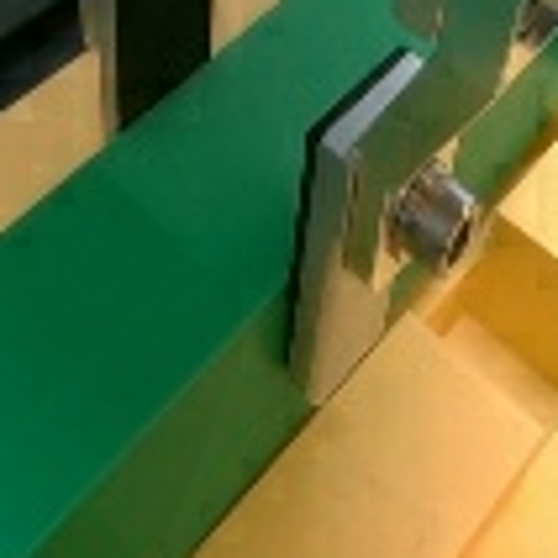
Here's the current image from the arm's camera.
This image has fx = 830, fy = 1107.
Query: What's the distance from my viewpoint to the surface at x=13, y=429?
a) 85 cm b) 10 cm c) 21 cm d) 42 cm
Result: b) 10 cm
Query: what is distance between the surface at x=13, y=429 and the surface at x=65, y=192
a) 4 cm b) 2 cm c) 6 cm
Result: a) 4 cm
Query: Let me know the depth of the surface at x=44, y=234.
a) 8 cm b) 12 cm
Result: b) 12 cm
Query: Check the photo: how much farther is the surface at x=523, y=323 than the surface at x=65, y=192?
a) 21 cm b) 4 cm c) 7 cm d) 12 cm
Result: c) 7 cm
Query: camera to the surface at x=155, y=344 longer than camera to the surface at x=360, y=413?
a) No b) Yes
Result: a) No
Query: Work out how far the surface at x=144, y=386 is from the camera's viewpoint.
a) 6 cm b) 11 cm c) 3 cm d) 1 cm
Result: b) 11 cm
